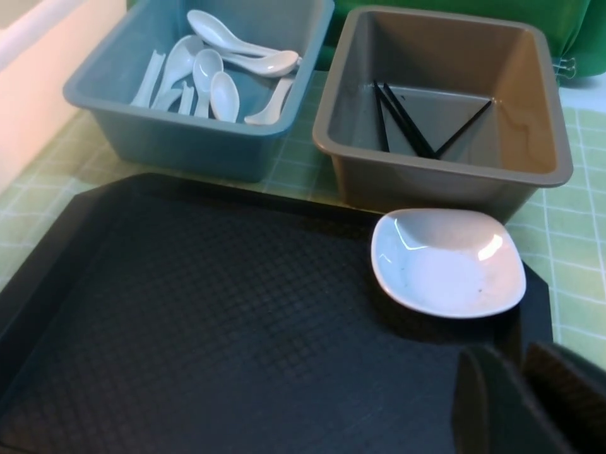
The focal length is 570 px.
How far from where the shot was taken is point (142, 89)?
0.66m

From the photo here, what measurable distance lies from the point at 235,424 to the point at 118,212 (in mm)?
259

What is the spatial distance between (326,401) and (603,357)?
8.84 inches

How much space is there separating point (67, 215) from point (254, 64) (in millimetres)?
325

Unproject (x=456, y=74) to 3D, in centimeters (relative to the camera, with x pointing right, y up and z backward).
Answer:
(18.9, 18.8, -70.9)

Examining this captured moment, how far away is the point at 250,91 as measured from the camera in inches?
28.00

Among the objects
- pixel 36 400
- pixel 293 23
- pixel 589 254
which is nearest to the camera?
pixel 36 400

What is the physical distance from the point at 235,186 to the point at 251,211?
45 mm

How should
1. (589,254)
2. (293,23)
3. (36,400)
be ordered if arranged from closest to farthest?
(36,400), (589,254), (293,23)

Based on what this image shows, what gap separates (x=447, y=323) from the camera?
0.47m

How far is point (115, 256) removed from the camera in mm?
529

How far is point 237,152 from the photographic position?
556mm

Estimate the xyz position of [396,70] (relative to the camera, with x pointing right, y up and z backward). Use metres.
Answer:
(0.117, 0.196, -0.724)

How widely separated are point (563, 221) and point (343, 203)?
218 mm

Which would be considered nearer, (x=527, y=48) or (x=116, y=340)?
(x=116, y=340)

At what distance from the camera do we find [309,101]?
72.7cm

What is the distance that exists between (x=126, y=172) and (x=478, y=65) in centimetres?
42.9

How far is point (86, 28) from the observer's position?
0.63 metres

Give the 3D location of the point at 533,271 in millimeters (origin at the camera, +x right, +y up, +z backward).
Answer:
(191, -37, -476)

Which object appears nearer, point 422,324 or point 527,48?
point 422,324

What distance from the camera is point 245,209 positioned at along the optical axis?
0.57 m

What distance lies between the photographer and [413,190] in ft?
1.72

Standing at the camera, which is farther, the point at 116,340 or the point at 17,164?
the point at 17,164
